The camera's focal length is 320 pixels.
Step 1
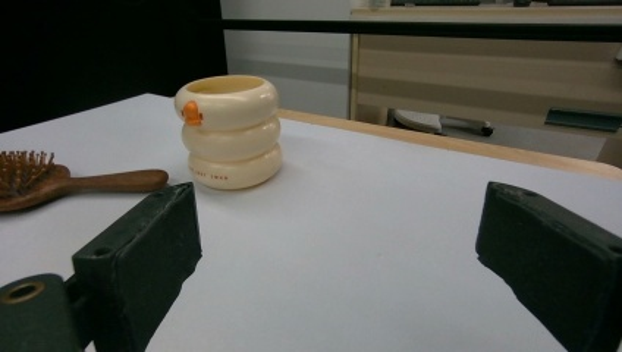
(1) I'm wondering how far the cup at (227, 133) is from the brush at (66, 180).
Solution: Approximately 7.0 inches.
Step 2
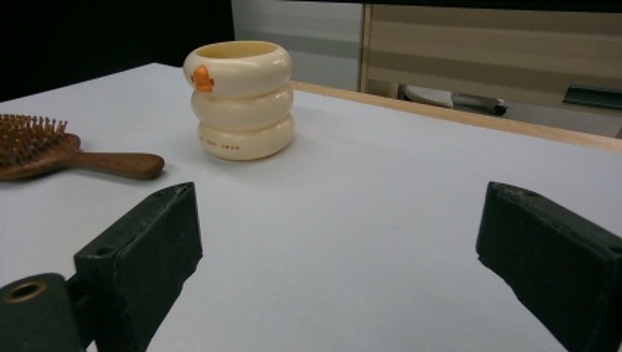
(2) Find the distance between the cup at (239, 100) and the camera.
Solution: The cup at (239, 100) sits about 11.2 inches away.
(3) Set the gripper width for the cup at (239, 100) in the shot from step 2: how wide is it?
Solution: About 3.7 inches across.
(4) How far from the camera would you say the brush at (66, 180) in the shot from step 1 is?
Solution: About 12.6 inches.
